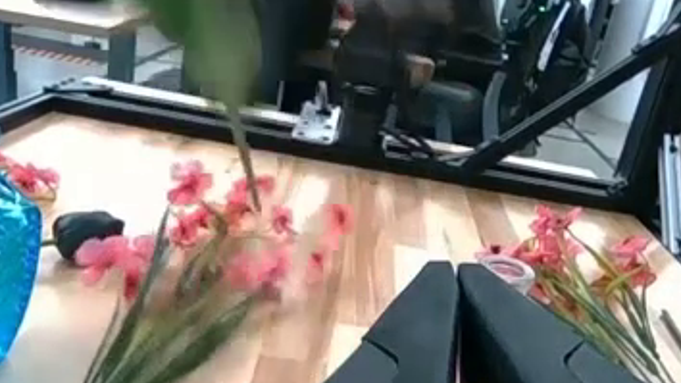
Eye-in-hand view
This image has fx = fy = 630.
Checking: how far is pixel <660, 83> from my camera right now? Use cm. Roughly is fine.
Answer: 71 cm
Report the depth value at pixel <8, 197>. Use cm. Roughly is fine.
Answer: 34 cm
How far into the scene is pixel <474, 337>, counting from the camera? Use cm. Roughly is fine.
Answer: 9 cm
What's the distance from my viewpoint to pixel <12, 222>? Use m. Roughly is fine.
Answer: 0.33 m
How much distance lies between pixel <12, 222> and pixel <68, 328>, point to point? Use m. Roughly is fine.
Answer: 0.09 m
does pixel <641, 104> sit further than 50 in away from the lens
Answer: No
